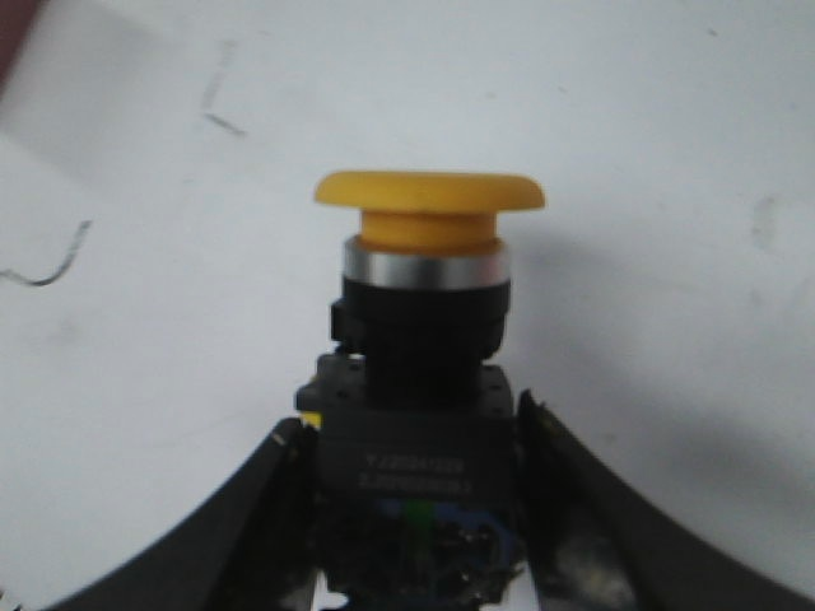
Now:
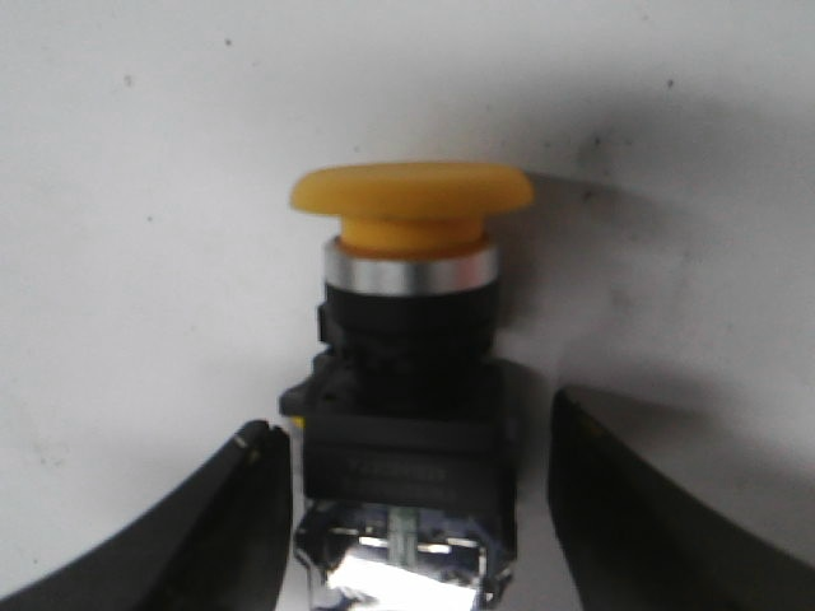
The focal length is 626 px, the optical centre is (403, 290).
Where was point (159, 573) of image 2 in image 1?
on the gripper
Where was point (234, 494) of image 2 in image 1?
on the gripper
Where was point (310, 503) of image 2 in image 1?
moved
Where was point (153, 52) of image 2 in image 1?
[505, 76]
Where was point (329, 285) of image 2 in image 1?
moved
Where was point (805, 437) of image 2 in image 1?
out of view
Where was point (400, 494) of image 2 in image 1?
moved
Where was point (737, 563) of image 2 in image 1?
on the gripper
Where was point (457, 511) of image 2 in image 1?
moved
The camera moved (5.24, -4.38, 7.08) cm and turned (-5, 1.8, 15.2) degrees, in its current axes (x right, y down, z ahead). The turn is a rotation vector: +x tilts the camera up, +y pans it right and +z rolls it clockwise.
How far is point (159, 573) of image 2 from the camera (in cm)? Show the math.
Same point in image 1: it moves with the camera, so can't triangulate
Depth ≈ 7.0 cm
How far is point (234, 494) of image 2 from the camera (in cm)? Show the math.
Same point in image 1: it moves with the camera, so can't triangulate
Depth ≈ 9.4 cm
